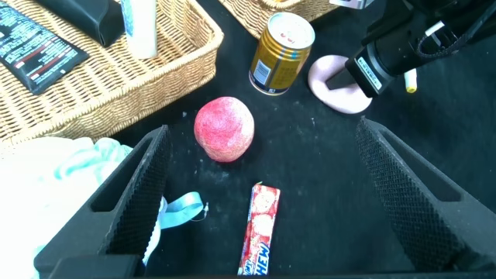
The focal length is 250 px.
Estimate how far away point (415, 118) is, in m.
0.400
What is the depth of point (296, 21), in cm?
30.7
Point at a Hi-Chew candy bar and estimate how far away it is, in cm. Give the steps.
Position in the image: (253, 264)
Endpoints: (246, 229), (271, 232)
Size in pixels = √((271 − 246)² + (232 − 229)²) = 25 px
Actual size ≈ 2.6 cm
Distance from the camera = focal length × actual size / size in pixels = 250 × 2.6 / 25 = 26.0 cm
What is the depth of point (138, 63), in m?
0.332
